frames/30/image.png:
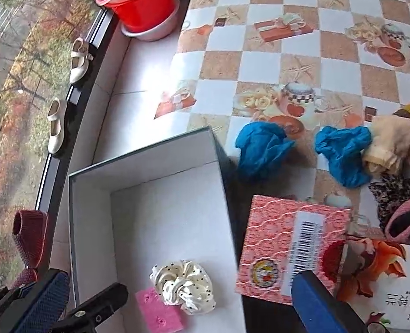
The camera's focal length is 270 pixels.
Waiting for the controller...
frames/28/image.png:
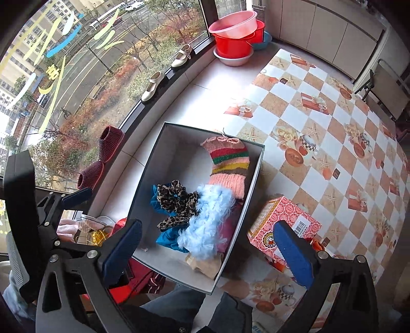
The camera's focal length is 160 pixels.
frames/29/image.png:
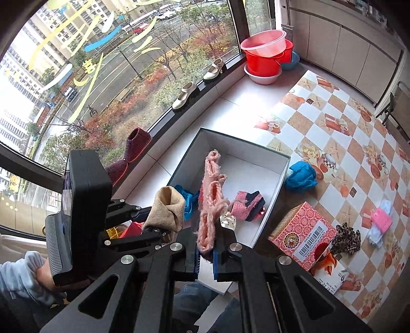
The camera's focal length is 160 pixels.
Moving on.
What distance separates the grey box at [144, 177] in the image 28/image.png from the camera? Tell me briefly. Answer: Maybe 0.288 meters.
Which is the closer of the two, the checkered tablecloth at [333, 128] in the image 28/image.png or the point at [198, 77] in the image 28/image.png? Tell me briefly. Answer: The checkered tablecloth at [333, 128] in the image 28/image.png.
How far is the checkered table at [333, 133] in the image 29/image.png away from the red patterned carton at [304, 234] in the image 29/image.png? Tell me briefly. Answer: It's about 0.350 meters.
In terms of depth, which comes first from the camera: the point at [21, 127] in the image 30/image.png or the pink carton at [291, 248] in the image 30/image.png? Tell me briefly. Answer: The pink carton at [291, 248] in the image 30/image.png, by the look of it.
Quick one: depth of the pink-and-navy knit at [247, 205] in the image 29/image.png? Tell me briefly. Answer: Depth: 0.305 meters.
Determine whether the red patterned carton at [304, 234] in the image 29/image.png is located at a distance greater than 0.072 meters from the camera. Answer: Yes
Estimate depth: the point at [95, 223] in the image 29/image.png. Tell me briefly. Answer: Roughly 0.082 meters from the viewpoint.
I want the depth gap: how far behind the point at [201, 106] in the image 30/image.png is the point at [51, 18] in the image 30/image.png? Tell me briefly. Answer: 0.560 meters more distance.
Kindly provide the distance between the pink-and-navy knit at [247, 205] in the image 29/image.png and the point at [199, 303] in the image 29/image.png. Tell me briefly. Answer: They're about 0.365 meters apart.
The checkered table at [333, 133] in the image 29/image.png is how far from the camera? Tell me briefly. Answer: Approximately 0.338 meters.
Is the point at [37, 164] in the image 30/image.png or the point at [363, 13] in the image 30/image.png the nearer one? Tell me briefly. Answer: The point at [363, 13] in the image 30/image.png is nearer.
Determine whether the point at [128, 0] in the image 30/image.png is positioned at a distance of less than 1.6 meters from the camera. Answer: Yes
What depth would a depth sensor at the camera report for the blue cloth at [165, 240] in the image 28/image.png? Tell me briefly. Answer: That's 0.276 meters.
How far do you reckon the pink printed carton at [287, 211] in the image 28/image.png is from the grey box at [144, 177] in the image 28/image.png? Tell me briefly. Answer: Just about 0.252 meters.
